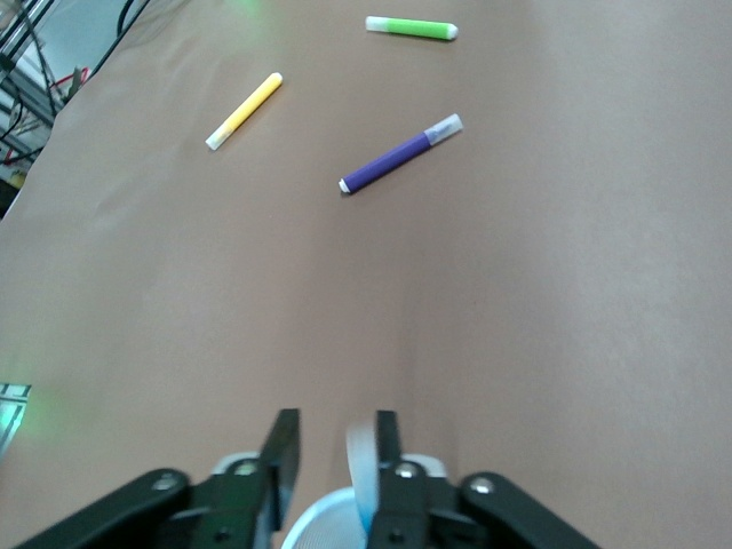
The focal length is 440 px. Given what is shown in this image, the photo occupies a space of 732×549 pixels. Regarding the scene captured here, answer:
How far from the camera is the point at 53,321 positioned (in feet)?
1.716

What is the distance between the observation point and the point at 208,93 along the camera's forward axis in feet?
2.105

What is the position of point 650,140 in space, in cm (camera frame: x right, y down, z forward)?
(22.5, -10.9, 35.0)

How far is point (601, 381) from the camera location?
0.929 ft

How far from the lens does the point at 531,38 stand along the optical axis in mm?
452

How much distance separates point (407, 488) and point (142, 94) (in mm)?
801

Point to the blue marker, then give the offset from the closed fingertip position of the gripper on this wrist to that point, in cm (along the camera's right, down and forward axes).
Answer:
[363,461], offset (0.7, 6.9, 14.3)

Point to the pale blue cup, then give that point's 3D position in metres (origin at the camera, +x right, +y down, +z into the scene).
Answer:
[329, 523], at (-0.020, 0.130, 0.231)

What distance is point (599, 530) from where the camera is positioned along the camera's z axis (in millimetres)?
248

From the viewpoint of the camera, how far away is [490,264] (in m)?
0.350

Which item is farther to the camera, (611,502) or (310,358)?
(310,358)

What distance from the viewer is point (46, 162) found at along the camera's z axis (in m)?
0.733

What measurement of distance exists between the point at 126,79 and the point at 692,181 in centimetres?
84.8

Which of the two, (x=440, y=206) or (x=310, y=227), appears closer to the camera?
(x=440, y=206)

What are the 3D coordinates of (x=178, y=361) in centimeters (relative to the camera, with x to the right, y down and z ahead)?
(-18.2, 8.2, 42.2)

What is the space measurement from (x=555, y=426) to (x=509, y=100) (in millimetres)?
302

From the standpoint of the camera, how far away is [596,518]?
25.1 centimetres

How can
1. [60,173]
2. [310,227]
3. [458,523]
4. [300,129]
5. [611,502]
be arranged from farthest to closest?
[60,173]
[300,129]
[310,227]
[611,502]
[458,523]

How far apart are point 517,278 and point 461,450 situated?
0.132 m
